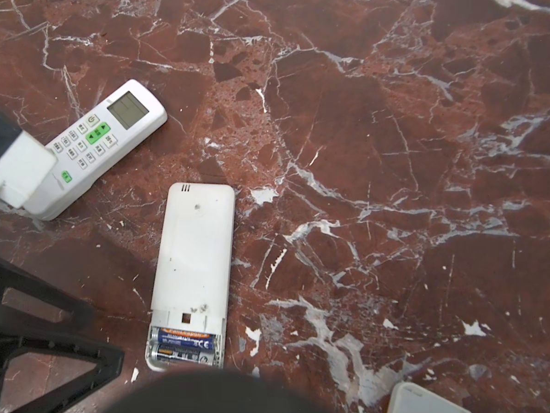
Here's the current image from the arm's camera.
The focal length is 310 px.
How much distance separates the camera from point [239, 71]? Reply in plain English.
Point [239, 71] sits 306 millimeters from the camera.
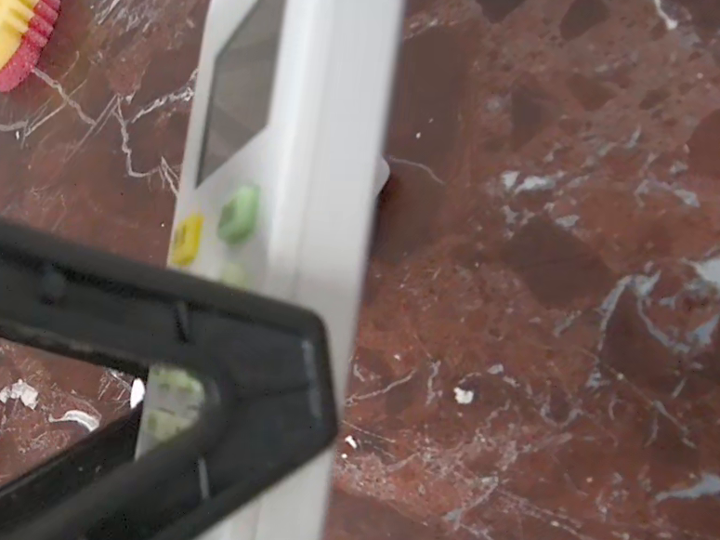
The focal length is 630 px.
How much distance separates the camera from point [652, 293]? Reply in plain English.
Point [652, 293] sits 217 millimeters from the camera.
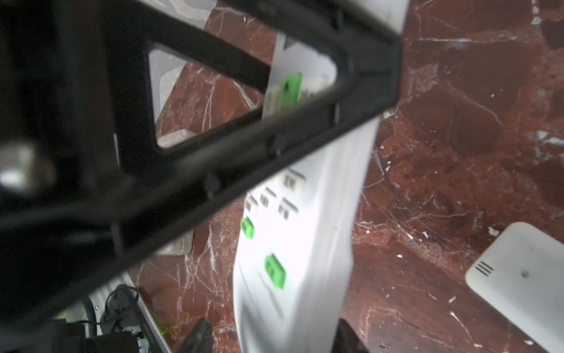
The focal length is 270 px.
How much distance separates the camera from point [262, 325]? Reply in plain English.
Point [262, 325] sits 83 millimeters from the camera.
